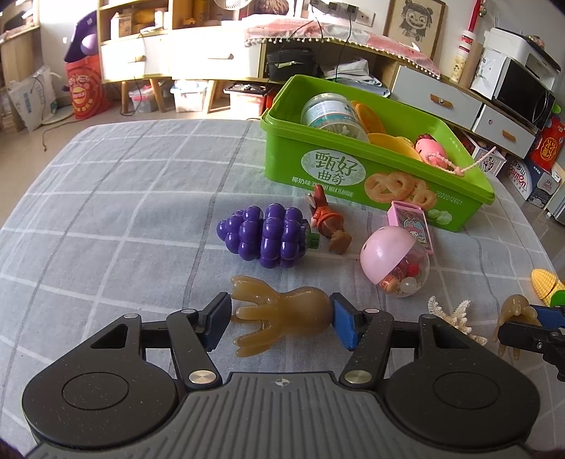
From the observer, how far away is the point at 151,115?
1.051 m

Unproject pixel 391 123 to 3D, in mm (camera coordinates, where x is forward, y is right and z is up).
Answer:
(361, 172, 180)

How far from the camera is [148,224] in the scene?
208 mm

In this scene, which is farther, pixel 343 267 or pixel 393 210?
pixel 393 210

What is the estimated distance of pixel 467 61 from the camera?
33.98 inches

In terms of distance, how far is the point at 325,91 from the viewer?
1.154 feet

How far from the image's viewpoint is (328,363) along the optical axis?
0.153 m

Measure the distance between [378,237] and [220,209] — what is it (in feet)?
0.429

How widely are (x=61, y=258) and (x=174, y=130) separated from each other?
8.88 inches

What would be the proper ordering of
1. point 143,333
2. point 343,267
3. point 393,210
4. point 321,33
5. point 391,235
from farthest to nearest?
1. point 321,33
2. point 393,210
3. point 343,267
4. point 391,235
5. point 143,333

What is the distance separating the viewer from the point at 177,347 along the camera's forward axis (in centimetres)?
7.2

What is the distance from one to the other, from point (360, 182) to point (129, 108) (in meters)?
1.295

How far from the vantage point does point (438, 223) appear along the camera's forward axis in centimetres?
25.3

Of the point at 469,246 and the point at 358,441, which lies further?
the point at 469,246

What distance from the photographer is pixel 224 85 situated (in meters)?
1.008

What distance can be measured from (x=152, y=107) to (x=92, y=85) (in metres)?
0.403

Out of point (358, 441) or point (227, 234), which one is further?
point (227, 234)

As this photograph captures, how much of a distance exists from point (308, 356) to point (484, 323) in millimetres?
173

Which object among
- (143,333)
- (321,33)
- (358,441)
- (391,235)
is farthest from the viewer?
(321,33)

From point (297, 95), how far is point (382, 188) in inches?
8.57

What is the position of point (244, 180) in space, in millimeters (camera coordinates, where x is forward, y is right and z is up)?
(257, -37, 57)

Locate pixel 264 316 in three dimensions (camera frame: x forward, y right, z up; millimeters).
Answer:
(127, -8, -39)

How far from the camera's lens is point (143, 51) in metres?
0.800
